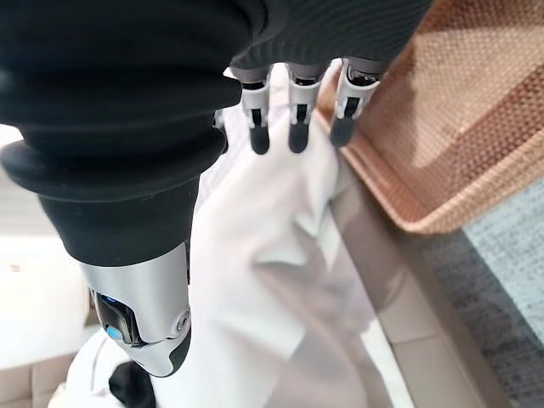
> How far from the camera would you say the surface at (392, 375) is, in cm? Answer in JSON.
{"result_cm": 33.6}
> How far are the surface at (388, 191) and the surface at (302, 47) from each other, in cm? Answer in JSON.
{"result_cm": 33.1}
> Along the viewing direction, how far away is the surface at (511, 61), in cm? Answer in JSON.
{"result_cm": 33.6}
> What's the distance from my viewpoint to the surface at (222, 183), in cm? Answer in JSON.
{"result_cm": 45.0}
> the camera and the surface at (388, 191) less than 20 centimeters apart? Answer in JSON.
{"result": false}
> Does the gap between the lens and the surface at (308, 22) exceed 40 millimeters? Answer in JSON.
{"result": true}
